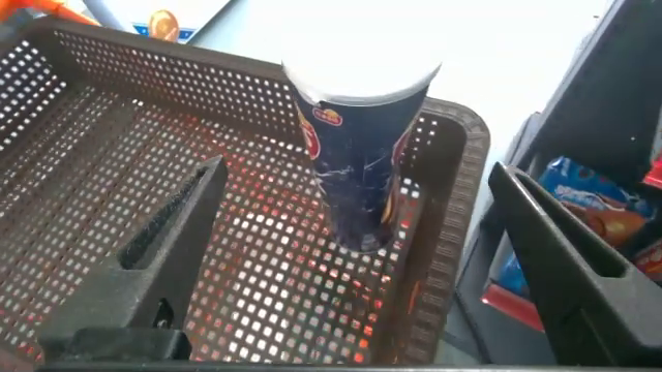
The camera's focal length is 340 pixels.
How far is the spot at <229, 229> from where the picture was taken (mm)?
353 mm
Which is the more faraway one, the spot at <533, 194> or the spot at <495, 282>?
the spot at <495, 282>
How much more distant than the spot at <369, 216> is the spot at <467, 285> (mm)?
681 mm
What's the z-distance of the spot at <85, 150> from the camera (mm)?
429 mm
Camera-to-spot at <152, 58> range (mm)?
399 mm
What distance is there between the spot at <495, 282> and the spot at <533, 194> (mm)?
516 mm
